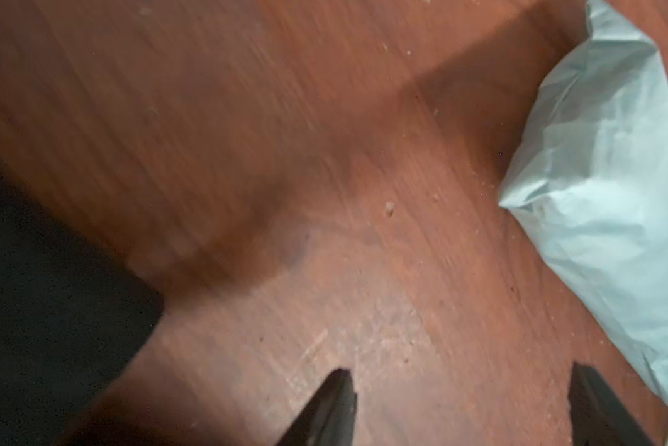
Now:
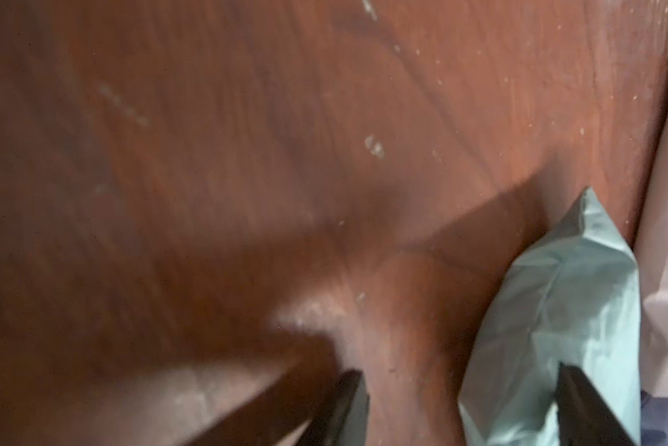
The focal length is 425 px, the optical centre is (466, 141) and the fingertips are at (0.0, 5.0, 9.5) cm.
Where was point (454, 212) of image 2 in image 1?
[501, 48]
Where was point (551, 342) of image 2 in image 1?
[562, 129]
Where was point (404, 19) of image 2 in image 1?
out of view
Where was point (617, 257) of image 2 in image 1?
[633, 48]
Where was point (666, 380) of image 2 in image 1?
out of view
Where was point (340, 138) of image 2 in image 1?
out of view
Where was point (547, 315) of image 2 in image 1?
[561, 111]
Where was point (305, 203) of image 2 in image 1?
[379, 36]
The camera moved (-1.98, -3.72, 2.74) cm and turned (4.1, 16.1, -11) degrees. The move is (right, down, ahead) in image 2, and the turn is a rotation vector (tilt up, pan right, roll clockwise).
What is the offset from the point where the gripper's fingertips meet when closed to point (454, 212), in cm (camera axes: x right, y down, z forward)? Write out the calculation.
Same point in image 1: (501, 48)
Lens distortion: small, but non-square pixels can throw off triangulation
Estimated depth ~ 11.2 cm
Right of the camera = (x - centre x) * depth / focal length = (454 - 466) * 11.2 / 425 = -0.3 cm
Down from the camera = (y - centre y) * depth / focal length = (212 - 141) * 11.2 / 425 = 1.9 cm
Offset = (right, down, depth) - fingertips = (-0.3, 1.9, 11.2) - (0.0, 5.0, 9.5) = (-0.3, -3.1, 1.7) cm
Would the fingertips close on that exact spot? no
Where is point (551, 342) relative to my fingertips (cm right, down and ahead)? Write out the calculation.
Same point in image 1: (562, 129)
Lens distortion: small, but non-square pixels can throw off triangulation
Estimated depth ~ 9.9 cm
Right of the camera ~ 2.0 cm
Down from the camera ~ 4.4 cm
Offset = (right, down, depth) - fingertips = (2.0, 4.4, 9.9) - (0.0, 5.0, 9.5) = (2.0, -0.6, 0.4) cm
Would the fingertips close on that exact spot? maybe
